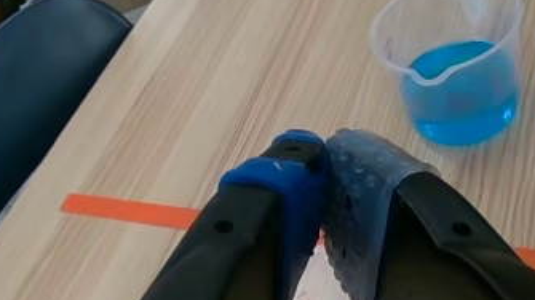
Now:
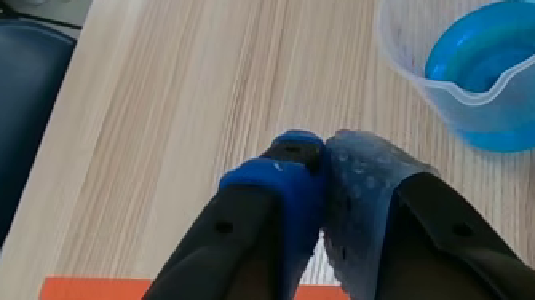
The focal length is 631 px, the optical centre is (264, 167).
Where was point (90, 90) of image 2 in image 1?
[137, 63]
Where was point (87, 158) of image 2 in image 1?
[123, 112]
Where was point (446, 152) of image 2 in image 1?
[406, 142]
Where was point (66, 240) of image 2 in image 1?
[93, 169]
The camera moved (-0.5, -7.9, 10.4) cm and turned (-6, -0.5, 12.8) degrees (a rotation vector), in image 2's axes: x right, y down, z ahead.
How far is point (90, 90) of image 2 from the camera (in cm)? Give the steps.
In image 1: (137, 63)
Lens distortion: small
Without the rotation = (137, 63) rotated by (6, 0.5, -12.8) degrees = (112, 26)
Parallax in y = 26 - 90 = -64 px
Pixels from centre = 26 - 167 = -141 px
Depth = (focal length * move down - pixels from centre * move ahead) / parallax = (631 * (-7.9) - (-141) * 10.4) / (-64) = (-4984.9 - (-1466.4)) / (-64) = -3518.5 / (-64) = 55.0 cm
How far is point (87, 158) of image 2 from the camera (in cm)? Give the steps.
In image 1: (123, 112)
Lens distortion: small
Without the rotation = (123, 112) rotated by (6, 0.5, -12.8) degrees = (111, 78)
Parallax in y = 78 - 158 = -80 px
Pixels from centre = 78 - 167 = -89 px
Depth = (focal length * move down - pixels from centre * move ahead) / parallax = (631 * (-7.9) - (-89) * 10.4) / (-80) = (-4984.9 - (-925.6)) / (-80) = -4059.3 / (-80) = 50.7 cm
